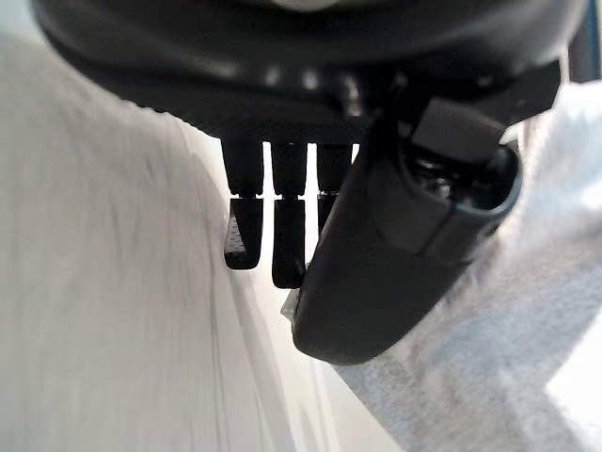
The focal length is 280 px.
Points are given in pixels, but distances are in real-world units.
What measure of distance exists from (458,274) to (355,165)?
0.04m

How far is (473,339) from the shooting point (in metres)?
0.13

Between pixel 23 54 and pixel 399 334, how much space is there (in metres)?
0.14

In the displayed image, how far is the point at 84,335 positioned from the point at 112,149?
6.5 centimetres

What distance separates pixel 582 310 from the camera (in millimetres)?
124

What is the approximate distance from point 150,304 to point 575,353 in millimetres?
173

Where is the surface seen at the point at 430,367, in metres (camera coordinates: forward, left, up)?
(0.133, -0.054, -0.061)

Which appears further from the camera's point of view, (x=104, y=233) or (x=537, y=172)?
(x=537, y=172)

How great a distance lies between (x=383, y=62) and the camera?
4.7 centimetres

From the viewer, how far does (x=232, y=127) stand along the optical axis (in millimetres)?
69

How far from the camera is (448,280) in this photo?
7.1 cm

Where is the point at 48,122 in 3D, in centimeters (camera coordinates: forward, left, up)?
(8.3, 7.8, 3.3)

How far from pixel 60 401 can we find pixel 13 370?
0.01 metres

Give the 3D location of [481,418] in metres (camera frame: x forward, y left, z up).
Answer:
(0.124, -0.072, -0.079)

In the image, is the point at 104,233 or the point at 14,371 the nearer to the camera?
the point at 14,371

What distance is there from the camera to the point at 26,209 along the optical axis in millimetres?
72

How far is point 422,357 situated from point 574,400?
0.202 feet

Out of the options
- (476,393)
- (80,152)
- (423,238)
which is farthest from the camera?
(476,393)

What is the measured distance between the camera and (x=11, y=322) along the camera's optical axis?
0.210 feet

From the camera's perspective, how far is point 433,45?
0.04 metres

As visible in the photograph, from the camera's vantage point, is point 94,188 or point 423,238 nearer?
point 423,238

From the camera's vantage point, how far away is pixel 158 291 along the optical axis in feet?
0.35

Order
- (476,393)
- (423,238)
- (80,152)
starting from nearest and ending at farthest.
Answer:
(423,238) < (80,152) < (476,393)
